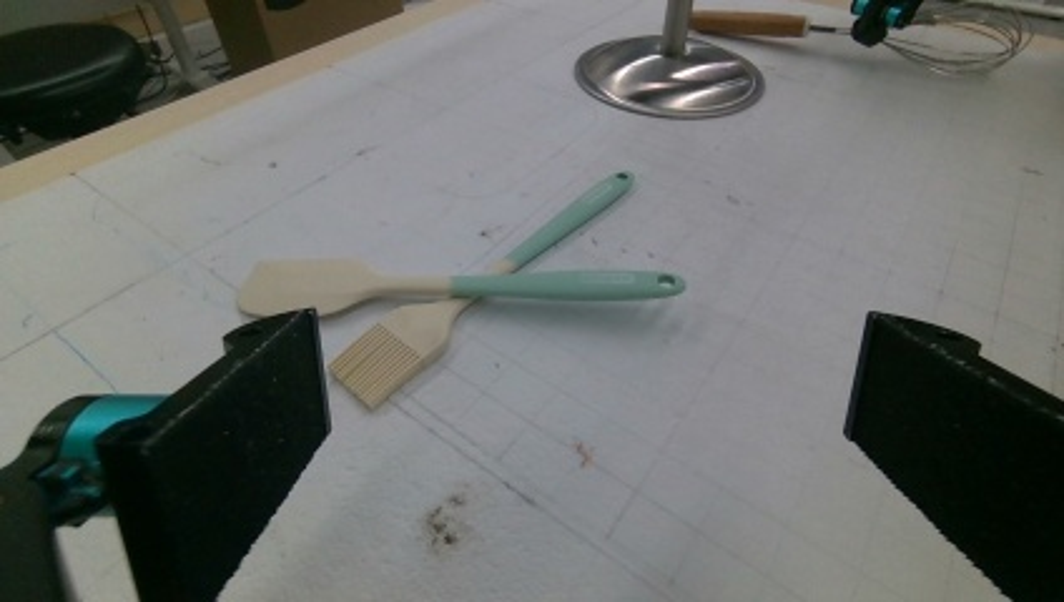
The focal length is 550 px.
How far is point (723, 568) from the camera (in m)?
0.178
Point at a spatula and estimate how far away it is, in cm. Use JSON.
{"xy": [289, 284], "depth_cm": 26.9}
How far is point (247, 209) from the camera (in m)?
0.313
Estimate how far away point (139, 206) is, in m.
0.314
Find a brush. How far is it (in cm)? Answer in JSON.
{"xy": [400, 344], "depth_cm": 23.4}
